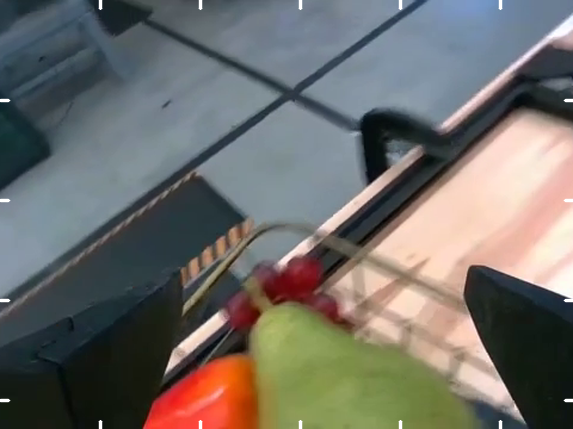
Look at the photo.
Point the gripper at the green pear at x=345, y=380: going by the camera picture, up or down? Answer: down
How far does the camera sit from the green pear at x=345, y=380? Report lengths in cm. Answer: 12
